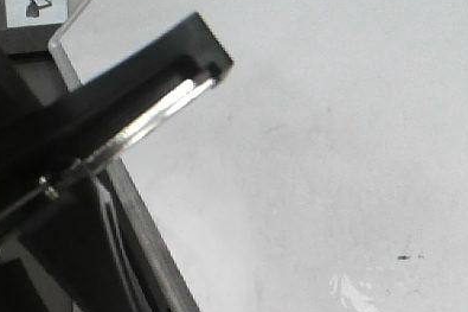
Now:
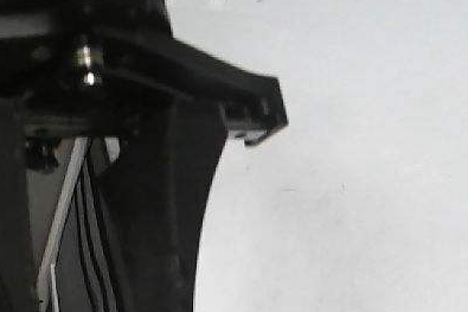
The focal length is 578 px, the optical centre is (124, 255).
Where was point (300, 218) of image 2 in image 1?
[292, 154]
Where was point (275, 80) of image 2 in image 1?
moved
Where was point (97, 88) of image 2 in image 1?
moved
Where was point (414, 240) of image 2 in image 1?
[415, 144]
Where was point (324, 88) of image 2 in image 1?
[289, 10]
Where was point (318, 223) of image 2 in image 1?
[311, 154]
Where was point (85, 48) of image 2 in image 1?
moved
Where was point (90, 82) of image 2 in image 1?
moved
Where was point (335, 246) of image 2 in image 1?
[334, 172]
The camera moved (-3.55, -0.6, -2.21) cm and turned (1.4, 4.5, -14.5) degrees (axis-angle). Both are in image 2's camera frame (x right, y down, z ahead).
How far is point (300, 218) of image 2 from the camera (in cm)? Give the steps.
In image 1: (292, 154)
Lens distortion: small
Corrected for the turn = (292, 154) rotated by (-1.4, -4.5, 14.5) degrees = (261, 209)
Disparity in x = 261 − 300 = -39 px
Pixels from centre = 261 − 124 = 137 px
Depth = (focal length × move right − pixels from centre × move ahead) / disparity = (578 × (-3.55) − 137 × (-2.21)) / (-39) = (-2051.9 − (-302.77)) / (-39) = -1749.13 / (-39) = 44.8 cm
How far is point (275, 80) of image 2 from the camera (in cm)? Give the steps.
In image 1: it moved, so can't triangulate
Depth by eye ≈ 17.9 cm
